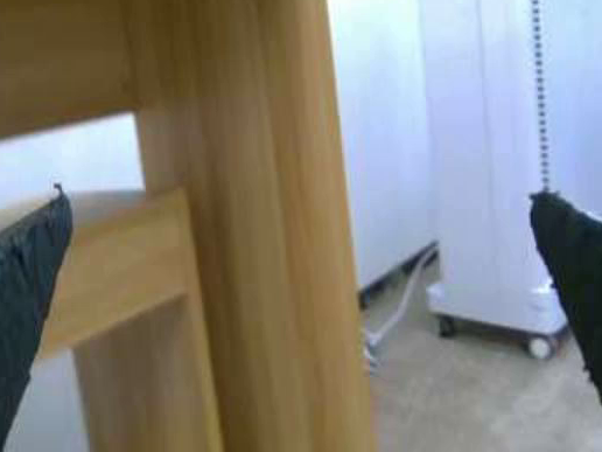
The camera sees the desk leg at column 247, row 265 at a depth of 692mm.
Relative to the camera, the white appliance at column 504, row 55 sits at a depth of 1145mm.
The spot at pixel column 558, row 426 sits 1049mm from the camera.
